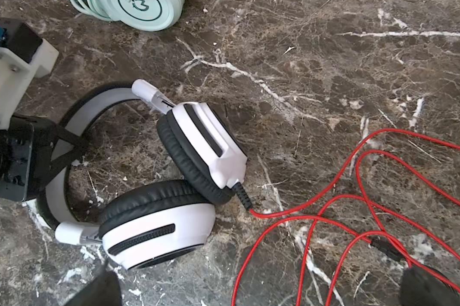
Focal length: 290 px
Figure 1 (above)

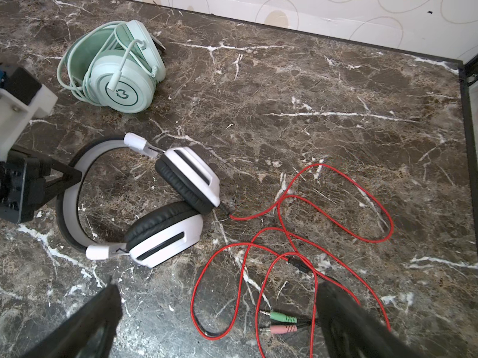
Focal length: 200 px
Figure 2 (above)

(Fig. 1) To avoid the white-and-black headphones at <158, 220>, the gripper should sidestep right.
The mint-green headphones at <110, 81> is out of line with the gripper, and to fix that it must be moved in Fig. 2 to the right.
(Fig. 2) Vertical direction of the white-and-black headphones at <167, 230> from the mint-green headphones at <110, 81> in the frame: down
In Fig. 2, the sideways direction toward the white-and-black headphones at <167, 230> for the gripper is left.
